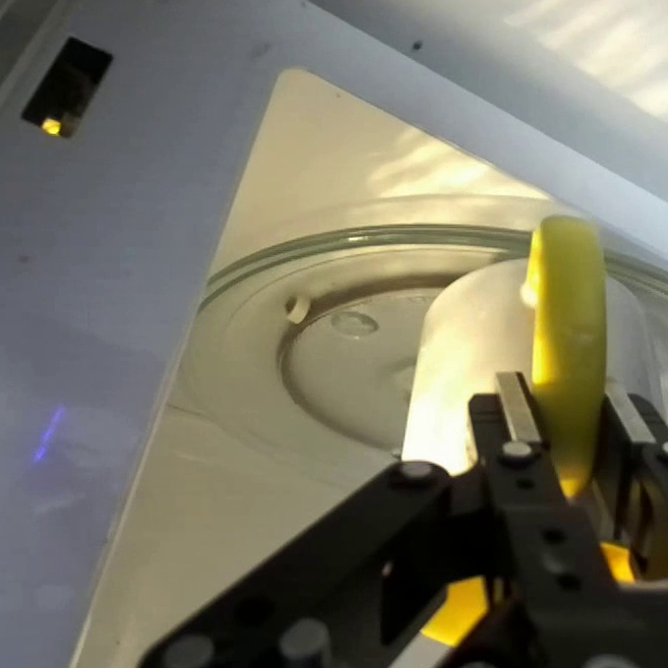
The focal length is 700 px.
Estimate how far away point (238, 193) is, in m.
0.165
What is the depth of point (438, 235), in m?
0.234
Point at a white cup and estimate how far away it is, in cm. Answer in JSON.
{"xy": [460, 357], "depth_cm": 19.6}
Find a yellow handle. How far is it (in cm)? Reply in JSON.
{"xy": [570, 317], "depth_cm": 15.6}
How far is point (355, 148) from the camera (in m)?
0.214
